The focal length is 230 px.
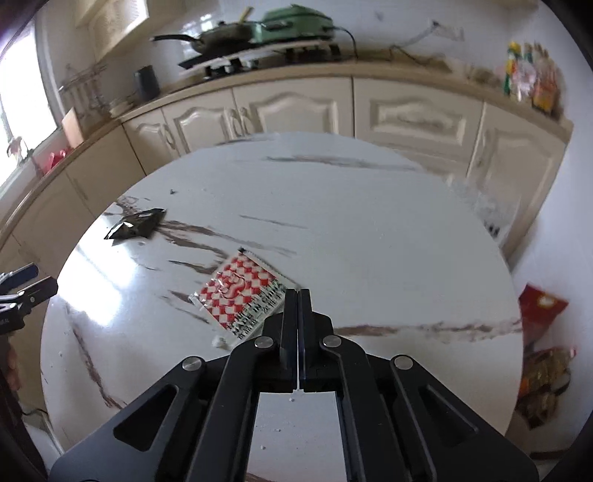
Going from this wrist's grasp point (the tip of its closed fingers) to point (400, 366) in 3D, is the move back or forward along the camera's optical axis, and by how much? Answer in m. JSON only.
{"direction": "back", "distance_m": 0.066}

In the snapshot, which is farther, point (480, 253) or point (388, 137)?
point (388, 137)

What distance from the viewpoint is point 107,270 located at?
20.3 cm

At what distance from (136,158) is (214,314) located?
134.1 centimetres

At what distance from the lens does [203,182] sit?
28.6cm

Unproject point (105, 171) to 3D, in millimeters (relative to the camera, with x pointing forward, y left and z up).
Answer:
(870, 997, 362)

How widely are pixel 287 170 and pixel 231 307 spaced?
7.12 inches

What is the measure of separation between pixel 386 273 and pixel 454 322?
0.065 meters

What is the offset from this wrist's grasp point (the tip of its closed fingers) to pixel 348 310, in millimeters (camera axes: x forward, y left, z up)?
(17, -35, -11)

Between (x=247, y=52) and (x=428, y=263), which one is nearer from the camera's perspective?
(x=428, y=263)

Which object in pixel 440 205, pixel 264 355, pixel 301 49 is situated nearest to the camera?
pixel 264 355

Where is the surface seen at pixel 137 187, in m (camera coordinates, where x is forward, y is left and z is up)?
(0.326, 0.273, 0.091)

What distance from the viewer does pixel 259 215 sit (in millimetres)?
224

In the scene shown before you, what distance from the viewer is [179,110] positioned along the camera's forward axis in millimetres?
753

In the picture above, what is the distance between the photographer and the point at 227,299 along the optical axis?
16.3 cm

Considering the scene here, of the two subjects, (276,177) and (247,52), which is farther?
(247,52)

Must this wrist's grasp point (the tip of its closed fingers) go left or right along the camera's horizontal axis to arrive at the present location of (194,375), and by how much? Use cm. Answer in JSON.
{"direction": "left", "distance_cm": 3.3}

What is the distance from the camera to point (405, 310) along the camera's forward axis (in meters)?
0.139

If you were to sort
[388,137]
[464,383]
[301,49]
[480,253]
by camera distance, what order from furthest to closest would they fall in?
[301,49], [388,137], [480,253], [464,383]

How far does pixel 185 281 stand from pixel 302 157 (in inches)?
8.32

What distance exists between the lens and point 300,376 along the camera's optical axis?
0.227 ft

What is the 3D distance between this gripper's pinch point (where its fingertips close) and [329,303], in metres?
0.033

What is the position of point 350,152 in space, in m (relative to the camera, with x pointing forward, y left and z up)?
(0.287, -0.075, 0.116)

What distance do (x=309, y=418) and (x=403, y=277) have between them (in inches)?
4.59

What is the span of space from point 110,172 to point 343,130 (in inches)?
45.89

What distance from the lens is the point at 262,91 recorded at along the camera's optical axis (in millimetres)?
619

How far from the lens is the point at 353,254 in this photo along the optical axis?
0.581 feet
